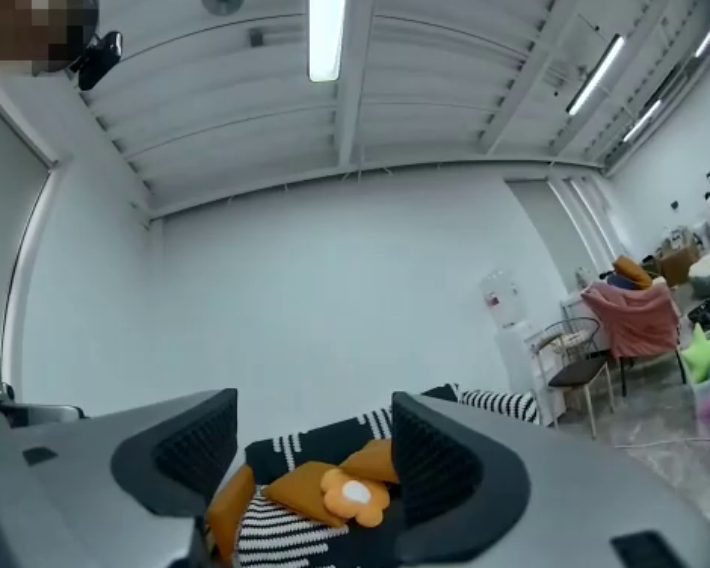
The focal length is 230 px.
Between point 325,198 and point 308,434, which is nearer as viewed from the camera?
point 308,434

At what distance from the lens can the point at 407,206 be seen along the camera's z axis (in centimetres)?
211.8

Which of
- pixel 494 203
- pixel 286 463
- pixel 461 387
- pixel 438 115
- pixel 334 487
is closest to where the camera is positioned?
pixel 334 487

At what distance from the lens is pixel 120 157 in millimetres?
1043

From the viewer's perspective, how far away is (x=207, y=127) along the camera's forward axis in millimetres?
1275

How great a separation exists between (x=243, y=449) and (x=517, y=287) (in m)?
2.318

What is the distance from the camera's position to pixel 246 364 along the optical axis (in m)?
1.403

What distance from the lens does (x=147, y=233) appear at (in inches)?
60.00

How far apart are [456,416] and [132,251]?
6.959 feet

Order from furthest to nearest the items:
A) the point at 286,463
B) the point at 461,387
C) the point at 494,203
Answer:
the point at 494,203, the point at 461,387, the point at 286,463

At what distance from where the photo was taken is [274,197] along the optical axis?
1.941 m

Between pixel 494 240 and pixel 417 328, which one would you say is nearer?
pixel 417 328

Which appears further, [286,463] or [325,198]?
[325,198]

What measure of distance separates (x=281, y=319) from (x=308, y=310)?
0.680 feet

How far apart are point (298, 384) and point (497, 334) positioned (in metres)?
1.583

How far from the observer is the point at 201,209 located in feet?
5.876

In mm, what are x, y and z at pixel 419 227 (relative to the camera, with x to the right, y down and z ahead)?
(585, -506, 2043)

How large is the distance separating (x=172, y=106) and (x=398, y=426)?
6.464 ft

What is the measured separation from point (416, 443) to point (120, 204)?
2.216m

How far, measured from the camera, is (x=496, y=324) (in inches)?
70.75

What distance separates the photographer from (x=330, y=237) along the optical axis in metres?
1.864

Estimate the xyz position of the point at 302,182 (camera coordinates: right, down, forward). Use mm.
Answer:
(-478, -985, 2050)

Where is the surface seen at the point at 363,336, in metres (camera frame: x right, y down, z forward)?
(0.064, 0.369, 1.614)
